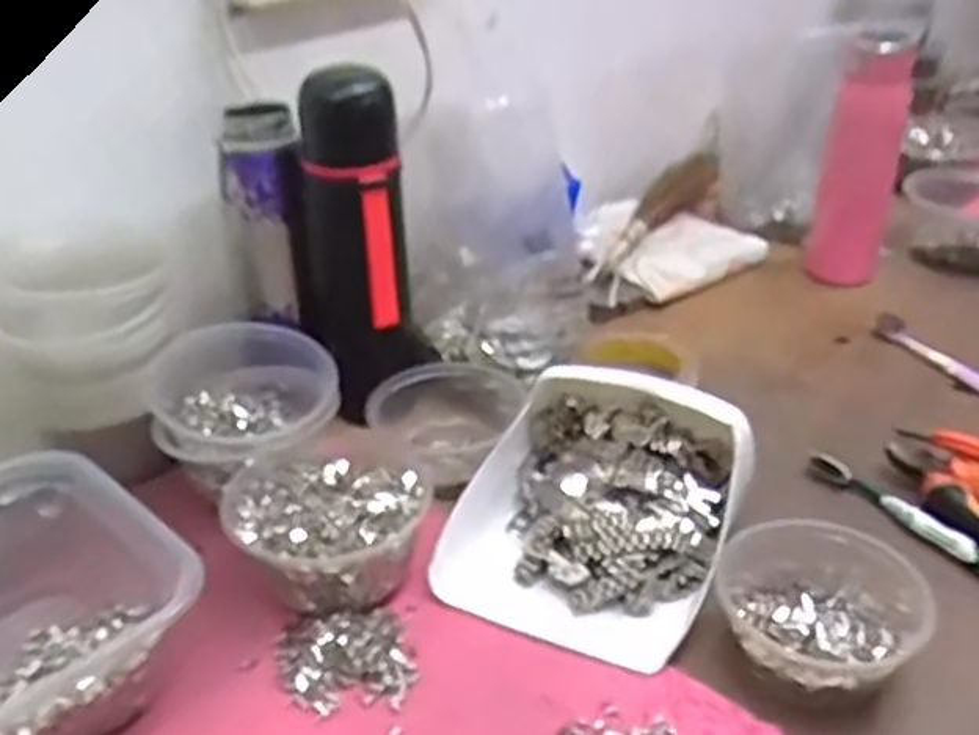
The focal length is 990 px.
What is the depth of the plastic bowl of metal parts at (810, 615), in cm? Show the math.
Endpoints: (719, 604), (936, 606)
Actual size ≈ 11.5 cm
Apparent size = √((936 - 719)² + (606 - 604)²) = 217 px
Depth = focal length · actual size / apparent size = 990 · 11.5 / 217 = 52.5 cm
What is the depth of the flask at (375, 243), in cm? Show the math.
Endpoints: (305, 78), (365, 421)
Actual size ≈ 24.0 cm
Apparent size = √((365 - 305)² + (421 - 78)²) = 348 px
Depth = focal length · actual size / apparent size = 990 · 24.0 / 348 = 68.3 cm
